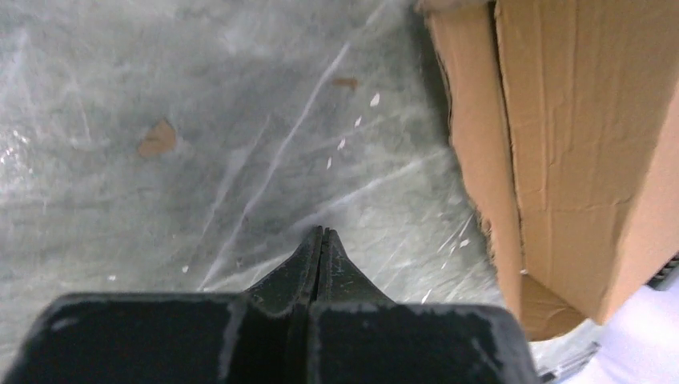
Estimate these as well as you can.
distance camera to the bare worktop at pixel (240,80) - 4.1 inches
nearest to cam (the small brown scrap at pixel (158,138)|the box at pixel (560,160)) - The small brown scrap
